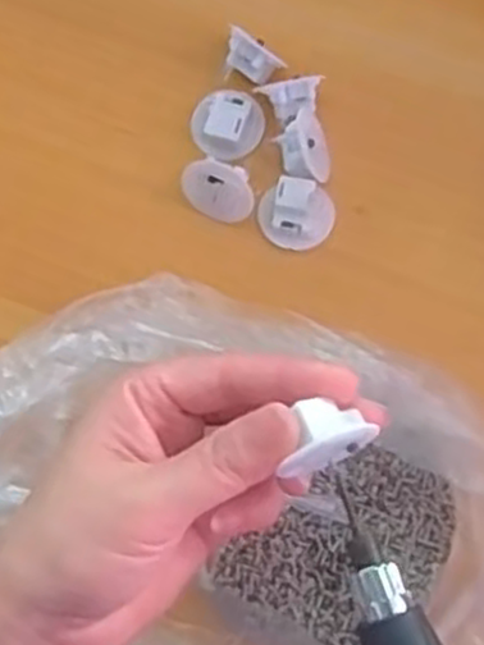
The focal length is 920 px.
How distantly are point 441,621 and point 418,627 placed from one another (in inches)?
3.50

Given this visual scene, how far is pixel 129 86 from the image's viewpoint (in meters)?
0.432

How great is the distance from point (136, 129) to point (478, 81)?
0.526 feet

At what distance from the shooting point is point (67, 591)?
10.64 inches

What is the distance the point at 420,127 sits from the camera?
0.417m

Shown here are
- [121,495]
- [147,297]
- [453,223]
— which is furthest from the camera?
[453,223]

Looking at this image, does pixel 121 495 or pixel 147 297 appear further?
pixel 147 297

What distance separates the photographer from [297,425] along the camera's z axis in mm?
266

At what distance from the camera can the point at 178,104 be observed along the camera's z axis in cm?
42.8

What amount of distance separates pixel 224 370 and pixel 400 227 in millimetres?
155

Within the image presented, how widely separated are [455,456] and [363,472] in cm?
4.0

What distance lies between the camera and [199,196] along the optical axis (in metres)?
0.394

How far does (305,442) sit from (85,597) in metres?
0.079

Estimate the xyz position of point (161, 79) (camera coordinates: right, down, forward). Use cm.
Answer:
(-3.8, -11.5, 43.3)

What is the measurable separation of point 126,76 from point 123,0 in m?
0.043

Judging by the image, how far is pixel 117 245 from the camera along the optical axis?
41.1cm

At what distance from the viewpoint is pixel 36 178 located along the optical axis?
41.9cm

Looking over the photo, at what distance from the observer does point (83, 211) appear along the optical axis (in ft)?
1.362

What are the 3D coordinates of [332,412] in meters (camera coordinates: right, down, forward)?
(0.027, 0.027, 0.273)

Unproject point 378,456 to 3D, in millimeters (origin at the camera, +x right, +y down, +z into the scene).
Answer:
(53, 52, 362)

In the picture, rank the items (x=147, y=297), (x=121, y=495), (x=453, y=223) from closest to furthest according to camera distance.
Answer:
(x=121, y=495)
(x=147, y=297)
(x=453, y=223)
